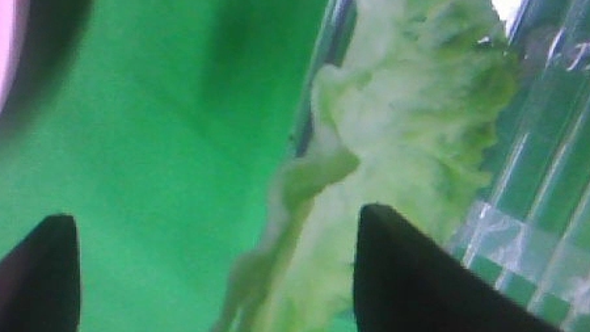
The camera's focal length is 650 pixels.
Operator: Would the NumPy slice img[:, img.shape[1] // 2:] include the lettuce located at column 405, row 114?
1. no
2. yes
Robot: 2
Operator: Which of the gripper's sides, left or right, faces the lettuce located at column 405, row 114 from the wrist camera's view?
1. right
2. left
Robot: 1
